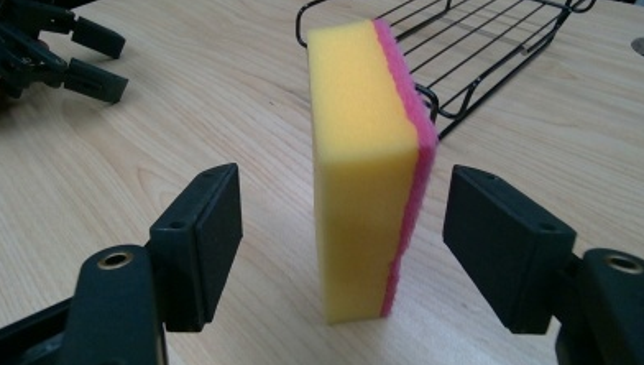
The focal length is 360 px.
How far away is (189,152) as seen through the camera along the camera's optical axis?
0.248 metres

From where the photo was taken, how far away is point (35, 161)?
247 millimetres

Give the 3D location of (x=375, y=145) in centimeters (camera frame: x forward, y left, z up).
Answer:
(8.7, -1.3, 0.9)

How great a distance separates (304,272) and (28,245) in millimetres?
160

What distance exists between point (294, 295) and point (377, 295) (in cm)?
4.7

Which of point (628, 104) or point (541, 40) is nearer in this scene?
point (628, 104)

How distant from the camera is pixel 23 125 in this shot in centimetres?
27.5

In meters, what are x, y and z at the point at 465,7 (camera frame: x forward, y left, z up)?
(0.379, -0.153, 0.187)

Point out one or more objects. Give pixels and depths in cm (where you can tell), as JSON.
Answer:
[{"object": "rack", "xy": [492, 36]}, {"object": "sponge", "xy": [362, 170], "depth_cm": 8.9}]

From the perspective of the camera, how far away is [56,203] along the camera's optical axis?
0.725 ft

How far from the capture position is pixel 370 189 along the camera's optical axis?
0.095 meters

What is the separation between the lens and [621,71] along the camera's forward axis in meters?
0.292

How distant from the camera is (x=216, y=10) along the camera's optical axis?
1.314ft

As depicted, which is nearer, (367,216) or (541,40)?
(367,216)

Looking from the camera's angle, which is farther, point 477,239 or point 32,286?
point 32,286

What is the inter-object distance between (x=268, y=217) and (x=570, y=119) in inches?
8.78

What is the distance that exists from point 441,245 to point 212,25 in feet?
1.072

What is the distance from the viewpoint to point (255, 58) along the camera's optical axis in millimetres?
328
